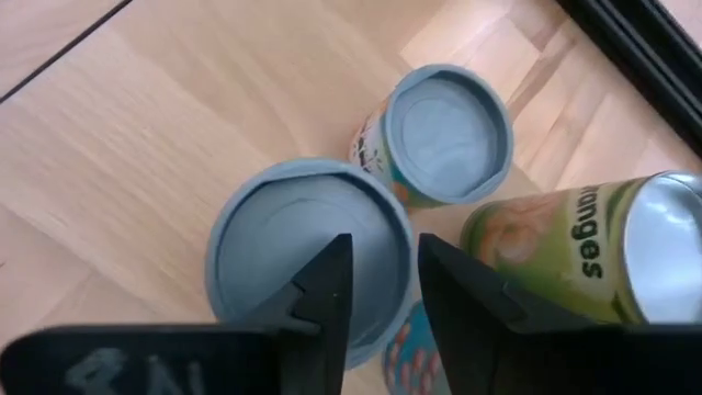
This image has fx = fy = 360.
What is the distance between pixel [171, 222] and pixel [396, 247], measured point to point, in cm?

My estimate is 11.5 centimetres.

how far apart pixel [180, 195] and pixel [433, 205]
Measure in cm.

The distance is about 12.2 centimetres.

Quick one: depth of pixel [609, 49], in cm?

That's 34.6 centimetres.

